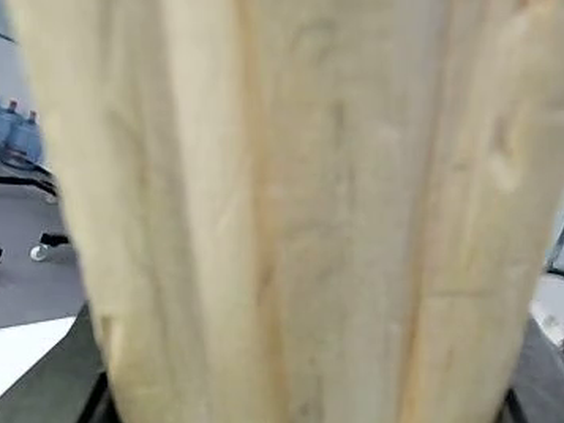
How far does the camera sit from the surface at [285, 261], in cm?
roughly 5.0 cm
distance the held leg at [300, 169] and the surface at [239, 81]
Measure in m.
roughly 0.010 m
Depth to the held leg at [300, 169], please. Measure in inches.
roughly 1.8 in
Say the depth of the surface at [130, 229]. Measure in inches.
roughly 2.0 in
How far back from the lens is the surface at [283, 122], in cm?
roughly 4.5 cm
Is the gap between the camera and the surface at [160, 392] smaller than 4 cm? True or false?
false
